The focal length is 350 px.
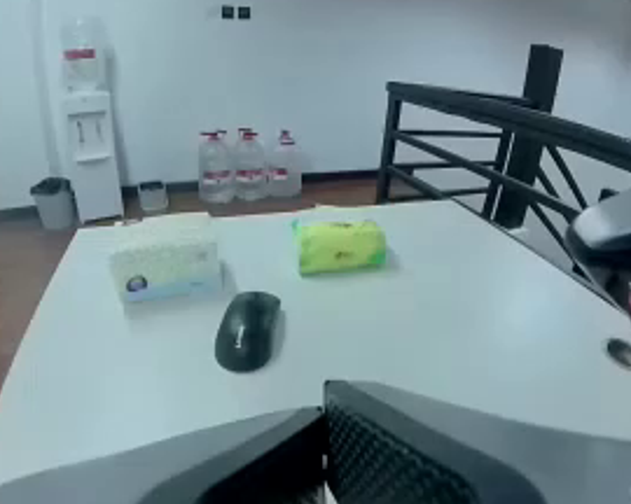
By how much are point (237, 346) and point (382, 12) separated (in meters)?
3.024

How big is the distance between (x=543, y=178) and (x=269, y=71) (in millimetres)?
2213

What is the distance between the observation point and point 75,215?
2103 mm

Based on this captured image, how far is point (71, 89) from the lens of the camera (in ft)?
5.774

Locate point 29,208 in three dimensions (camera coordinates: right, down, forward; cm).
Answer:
(-200.2, -26.8, 205.9)

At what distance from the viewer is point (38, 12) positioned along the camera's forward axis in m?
1.618

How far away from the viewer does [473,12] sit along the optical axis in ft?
8.828

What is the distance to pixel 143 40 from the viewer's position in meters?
2.056

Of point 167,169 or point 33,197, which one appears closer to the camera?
point 33,197

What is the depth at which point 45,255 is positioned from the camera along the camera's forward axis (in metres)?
1.756

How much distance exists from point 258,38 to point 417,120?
1.548 m

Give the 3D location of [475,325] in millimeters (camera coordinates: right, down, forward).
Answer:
(206, 97, 435)

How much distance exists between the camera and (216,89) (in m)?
2.403

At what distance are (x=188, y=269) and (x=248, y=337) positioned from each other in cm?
12.9

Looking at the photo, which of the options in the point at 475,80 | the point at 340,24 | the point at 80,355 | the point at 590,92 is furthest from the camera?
the point at 590,92

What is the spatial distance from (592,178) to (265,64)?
3602 mm

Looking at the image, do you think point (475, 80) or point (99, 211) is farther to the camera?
point (475, 80)

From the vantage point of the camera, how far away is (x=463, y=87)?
3042 mm

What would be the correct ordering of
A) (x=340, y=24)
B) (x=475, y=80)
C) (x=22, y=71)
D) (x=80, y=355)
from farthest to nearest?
1. (x=475, y=80)
2. (x=340, y=24)
3. (x=22, y=71)
4. (x=80, y=355)

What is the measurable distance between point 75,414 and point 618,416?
0.542 metres

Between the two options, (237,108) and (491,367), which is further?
(237,108)

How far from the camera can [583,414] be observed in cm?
31.0

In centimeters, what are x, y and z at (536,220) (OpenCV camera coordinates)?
(188.8, -24.4, 274.1)
